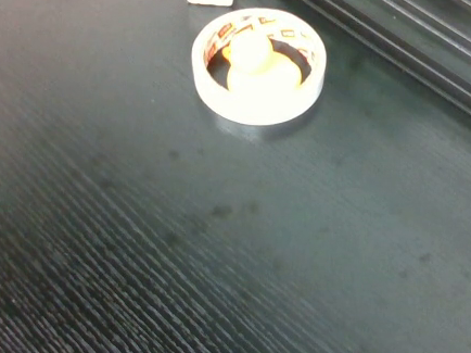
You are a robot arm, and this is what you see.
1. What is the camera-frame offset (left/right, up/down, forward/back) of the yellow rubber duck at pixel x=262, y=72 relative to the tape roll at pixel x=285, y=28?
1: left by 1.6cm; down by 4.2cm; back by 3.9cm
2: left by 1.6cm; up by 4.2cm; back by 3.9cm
1
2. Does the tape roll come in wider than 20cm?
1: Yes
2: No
2
